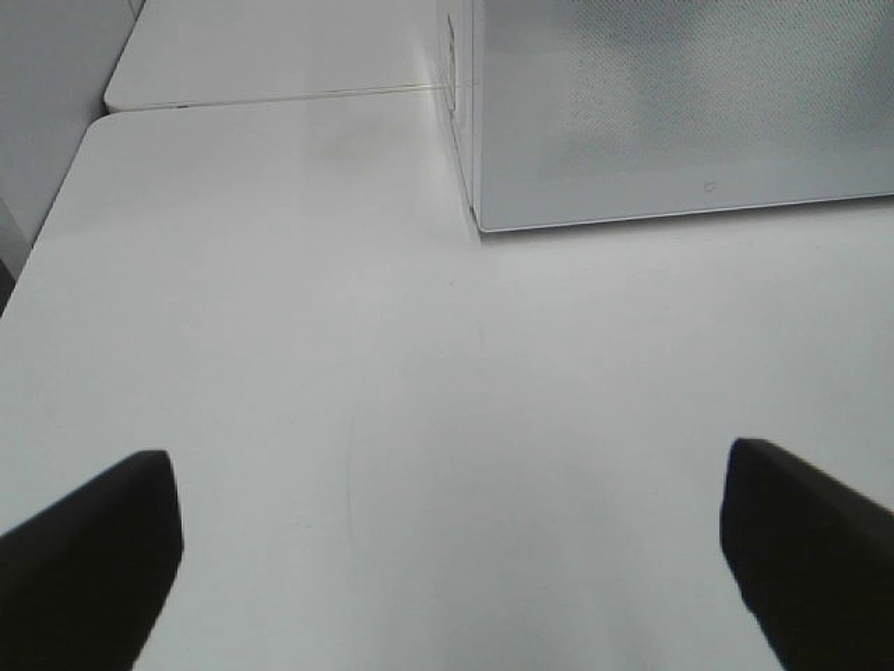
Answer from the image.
Question: distance camera the microwave @ (597, 111)
A. 45.8 cm B. 15.6 cm C. 78.7 cm D. 26.7 cm
Answer: A

Question: Could you tell me how far to the left or right the microwave @ (597, 111) is from the fingers?
A. 10.7 cm to the right B. 10.7 cm to the left
Answer: A

Question: I want to point straight at the microwave @ (597, 111). In my camera view, up or down?
A. up B. down
Answer: A

